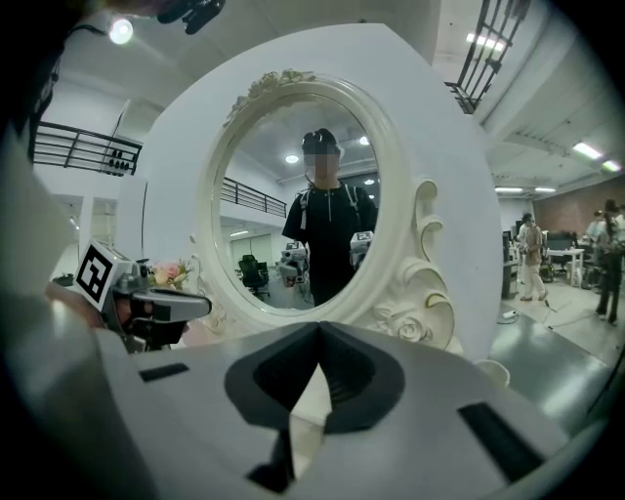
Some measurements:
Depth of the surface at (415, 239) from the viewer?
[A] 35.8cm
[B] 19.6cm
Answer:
B
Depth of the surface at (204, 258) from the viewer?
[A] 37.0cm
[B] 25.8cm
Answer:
A
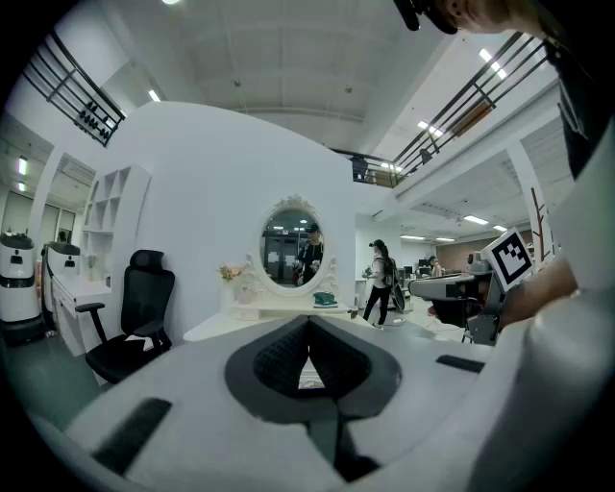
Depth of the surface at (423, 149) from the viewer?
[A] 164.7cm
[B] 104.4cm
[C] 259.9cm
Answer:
C
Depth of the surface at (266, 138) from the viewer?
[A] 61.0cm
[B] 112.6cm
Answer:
B
